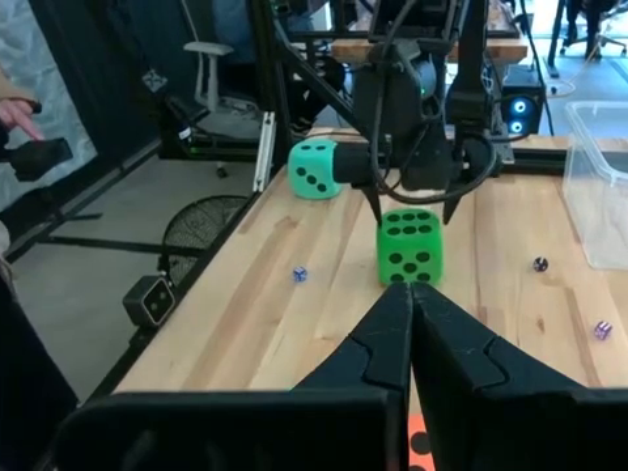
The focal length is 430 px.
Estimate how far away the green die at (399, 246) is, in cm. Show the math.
Actual span ≈ 7.7 cm
Opposite edges: (376, 247), (441, 245)
Apparent span = √((441 - 376)² + (247 - 245)²) = 65 px
Distance = focal length · actual span / apparent span = 430 · 7.7 / 65 = 50.9 cm
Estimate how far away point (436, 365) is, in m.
0.081
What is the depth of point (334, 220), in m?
0.684
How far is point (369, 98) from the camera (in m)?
0.373
